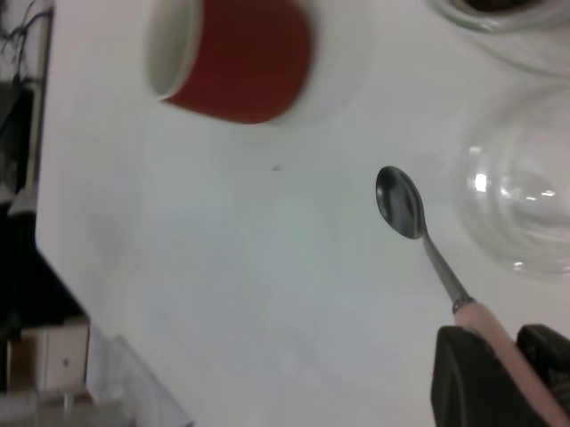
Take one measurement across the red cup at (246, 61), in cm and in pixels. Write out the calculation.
Real size ≈ 10.9 cm
Edge pixels: (147, 61), (309, 61)
Size in pixels = 309 - 147 = 162 px
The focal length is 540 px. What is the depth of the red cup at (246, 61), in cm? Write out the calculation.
Depth = focal length * real size / size in pixels = 540 * 10.9 / 162 = 36.3 cm
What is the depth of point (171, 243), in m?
0.535
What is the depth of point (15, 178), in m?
1.440
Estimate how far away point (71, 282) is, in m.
0.805
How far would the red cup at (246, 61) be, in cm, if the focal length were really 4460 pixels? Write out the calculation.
Depth = focal length * real size / size in pixels = 4460 * 10.9 / 162 = 300.1 cm
